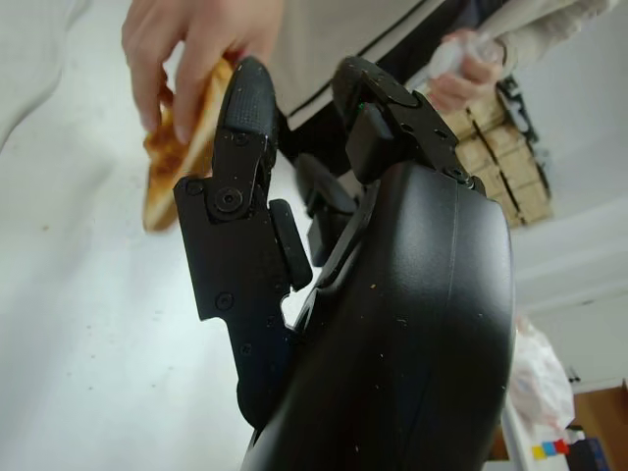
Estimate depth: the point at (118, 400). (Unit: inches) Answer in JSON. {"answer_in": 7.9}
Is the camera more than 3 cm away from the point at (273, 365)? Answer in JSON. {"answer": true}
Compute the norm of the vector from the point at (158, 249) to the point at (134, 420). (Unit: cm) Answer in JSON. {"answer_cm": 13.2}
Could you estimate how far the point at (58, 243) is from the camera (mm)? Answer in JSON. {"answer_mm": 208}
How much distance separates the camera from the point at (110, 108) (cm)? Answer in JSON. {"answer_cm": 28.6}
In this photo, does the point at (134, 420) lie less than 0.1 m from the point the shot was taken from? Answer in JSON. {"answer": false}
